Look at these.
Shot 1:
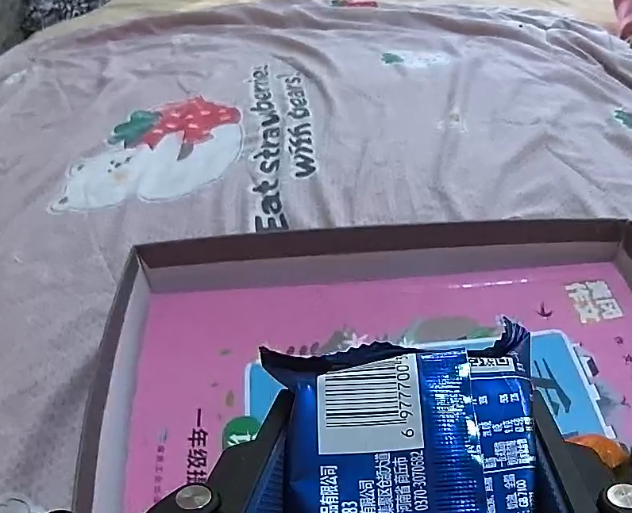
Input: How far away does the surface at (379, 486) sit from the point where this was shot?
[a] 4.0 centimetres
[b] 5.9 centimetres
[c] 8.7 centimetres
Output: c
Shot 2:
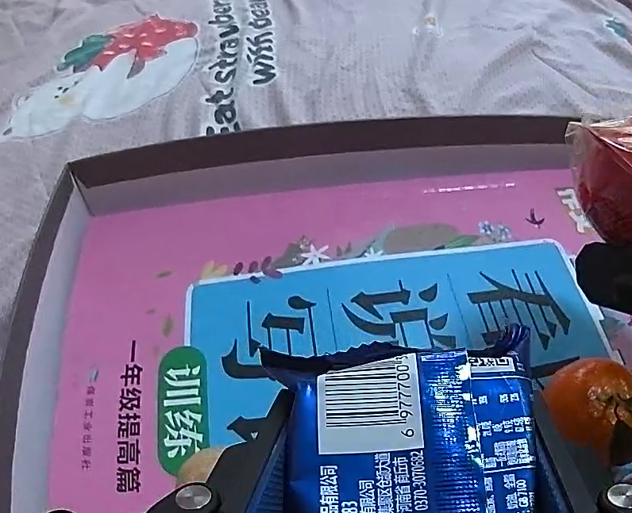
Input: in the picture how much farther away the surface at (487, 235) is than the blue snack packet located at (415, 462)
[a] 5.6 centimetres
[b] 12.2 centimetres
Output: b
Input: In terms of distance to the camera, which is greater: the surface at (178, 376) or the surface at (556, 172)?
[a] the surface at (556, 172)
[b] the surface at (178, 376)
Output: a
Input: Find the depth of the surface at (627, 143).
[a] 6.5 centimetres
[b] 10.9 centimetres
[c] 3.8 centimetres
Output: b
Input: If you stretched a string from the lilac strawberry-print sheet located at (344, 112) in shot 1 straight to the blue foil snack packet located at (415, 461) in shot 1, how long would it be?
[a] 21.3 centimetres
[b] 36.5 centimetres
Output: b
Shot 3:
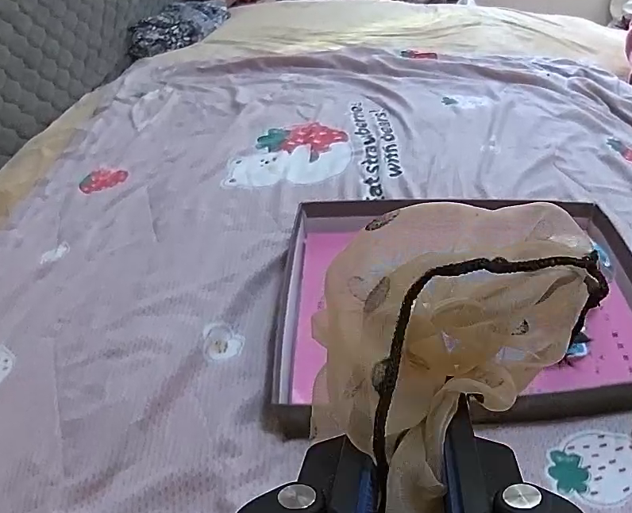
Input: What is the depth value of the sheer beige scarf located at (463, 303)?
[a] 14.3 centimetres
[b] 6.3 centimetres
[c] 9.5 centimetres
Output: c
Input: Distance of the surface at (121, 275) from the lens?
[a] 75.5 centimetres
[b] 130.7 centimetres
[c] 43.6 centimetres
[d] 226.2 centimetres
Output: c
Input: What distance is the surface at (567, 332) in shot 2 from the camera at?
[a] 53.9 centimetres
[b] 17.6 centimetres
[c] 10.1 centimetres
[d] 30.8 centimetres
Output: b
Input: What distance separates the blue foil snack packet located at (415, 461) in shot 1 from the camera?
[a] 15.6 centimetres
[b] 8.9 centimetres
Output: b
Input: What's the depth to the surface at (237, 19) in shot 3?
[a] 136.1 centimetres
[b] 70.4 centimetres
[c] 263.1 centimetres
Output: a
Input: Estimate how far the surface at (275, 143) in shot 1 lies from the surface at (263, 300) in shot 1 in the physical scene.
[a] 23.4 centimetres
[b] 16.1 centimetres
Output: b
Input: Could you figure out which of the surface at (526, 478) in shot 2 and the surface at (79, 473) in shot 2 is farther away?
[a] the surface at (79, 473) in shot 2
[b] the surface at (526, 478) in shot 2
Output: a
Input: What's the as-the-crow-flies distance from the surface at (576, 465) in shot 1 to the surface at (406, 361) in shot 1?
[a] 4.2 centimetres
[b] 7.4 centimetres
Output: a
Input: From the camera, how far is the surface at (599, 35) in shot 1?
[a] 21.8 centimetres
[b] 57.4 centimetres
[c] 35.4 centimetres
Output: b
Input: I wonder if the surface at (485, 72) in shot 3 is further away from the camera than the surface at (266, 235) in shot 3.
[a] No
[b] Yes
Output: b
